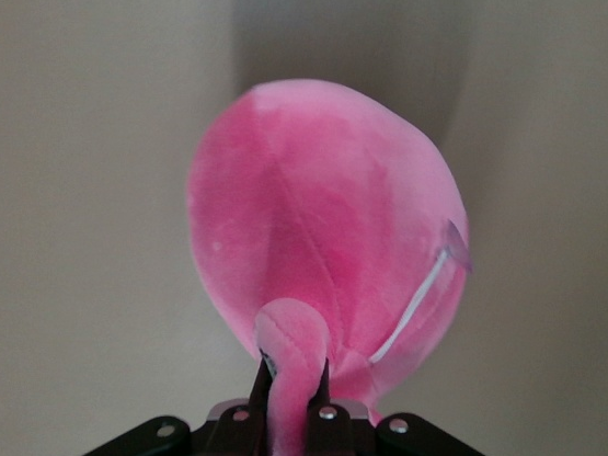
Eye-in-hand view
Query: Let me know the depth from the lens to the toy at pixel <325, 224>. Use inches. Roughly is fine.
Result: Looking through the camera, the toy at pixel <325, 224> is about 7 inches away.
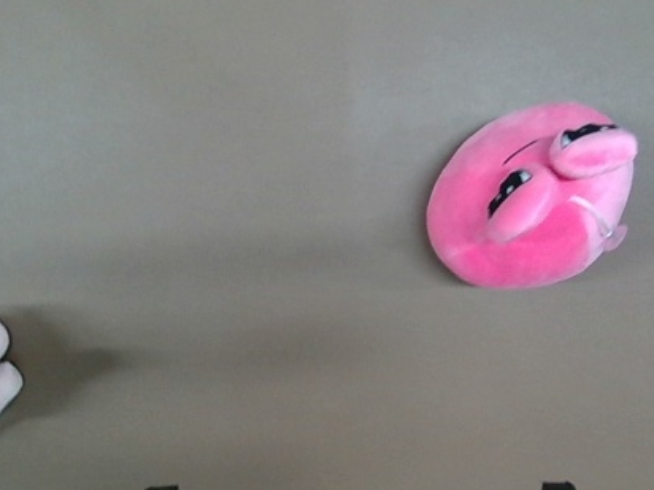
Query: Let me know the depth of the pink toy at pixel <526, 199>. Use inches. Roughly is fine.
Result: Looking through the camera, the pink toy at pixel <526, 199> is about 17 inches away.
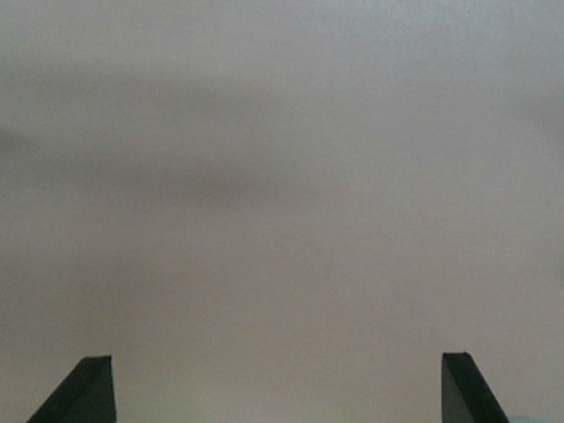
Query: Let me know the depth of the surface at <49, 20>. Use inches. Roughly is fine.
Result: Looking through the camera, the surface at <49, 20> is about 23 inches away.
